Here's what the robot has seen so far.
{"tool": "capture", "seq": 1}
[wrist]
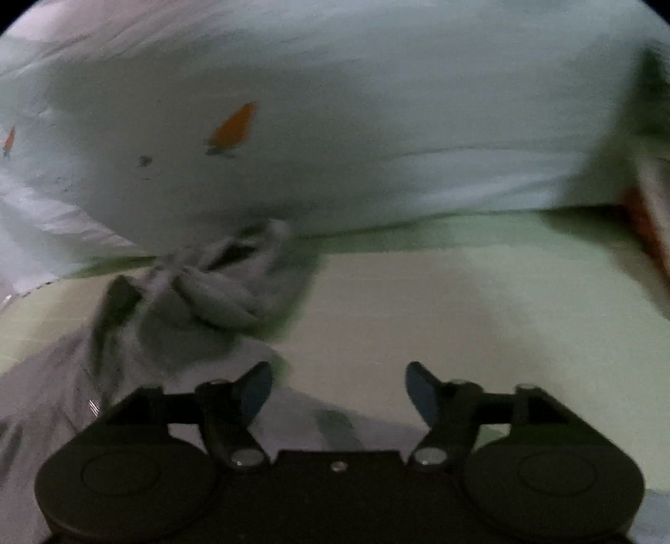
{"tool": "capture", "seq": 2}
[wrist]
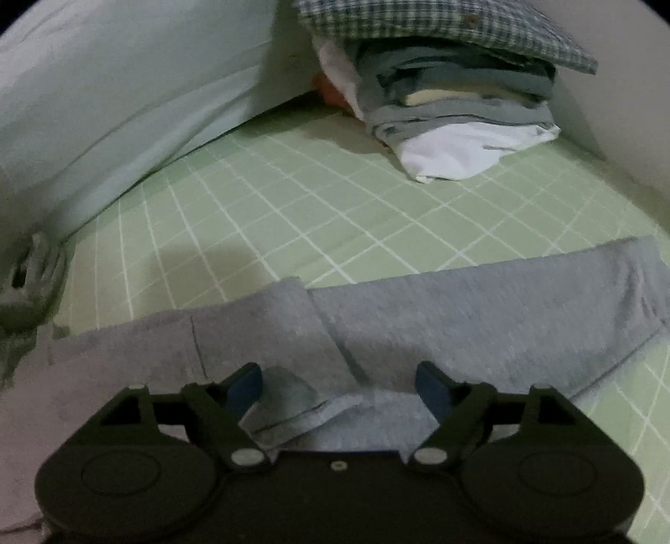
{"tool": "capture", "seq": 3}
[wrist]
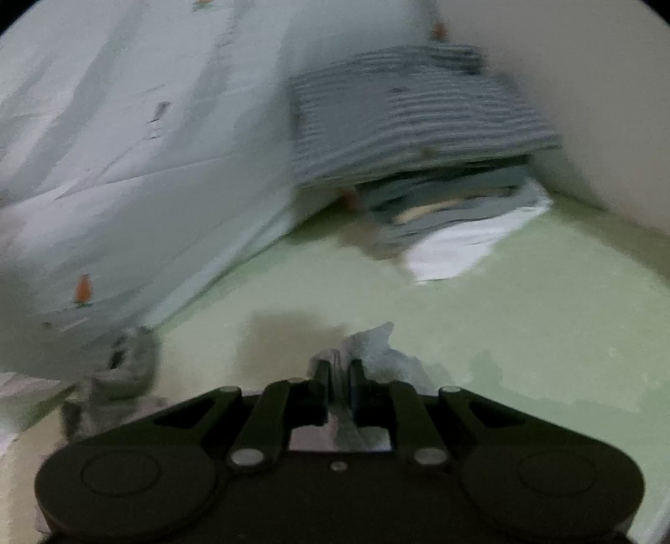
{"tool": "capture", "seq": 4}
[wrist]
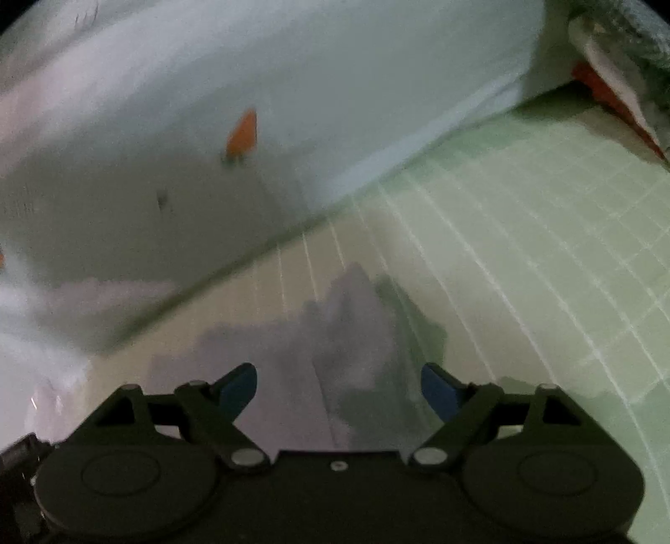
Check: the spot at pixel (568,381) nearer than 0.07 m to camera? No.
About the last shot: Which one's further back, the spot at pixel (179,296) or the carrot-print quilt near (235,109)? The spot at pixel (179,296).
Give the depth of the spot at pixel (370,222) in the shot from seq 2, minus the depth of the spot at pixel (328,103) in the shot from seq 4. -0.046 m.
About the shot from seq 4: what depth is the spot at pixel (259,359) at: Approximately 0.298 m.
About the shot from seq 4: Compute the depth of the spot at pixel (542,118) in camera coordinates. Approximately 0.318 m.
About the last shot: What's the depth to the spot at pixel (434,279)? Approximately 0.265 m.
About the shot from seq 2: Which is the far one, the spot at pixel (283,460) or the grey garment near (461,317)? The grey garment near (461,317).
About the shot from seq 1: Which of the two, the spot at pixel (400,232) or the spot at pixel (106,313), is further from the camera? The spot at pixel (400,232).
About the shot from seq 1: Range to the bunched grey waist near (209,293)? Approximately 0.215 m.
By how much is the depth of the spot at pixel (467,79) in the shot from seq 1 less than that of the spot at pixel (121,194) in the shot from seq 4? 0.093 m.
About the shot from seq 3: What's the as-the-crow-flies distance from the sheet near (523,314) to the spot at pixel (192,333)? Approximately 0.465 m.
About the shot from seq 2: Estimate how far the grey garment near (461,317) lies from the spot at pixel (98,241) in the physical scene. Approximately 0.398 m.
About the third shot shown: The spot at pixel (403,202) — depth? Approximately 0.345 m.
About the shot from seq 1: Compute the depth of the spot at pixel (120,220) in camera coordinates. Approximately 0.343 m.
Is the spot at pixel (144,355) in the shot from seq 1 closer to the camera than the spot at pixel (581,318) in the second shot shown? No.
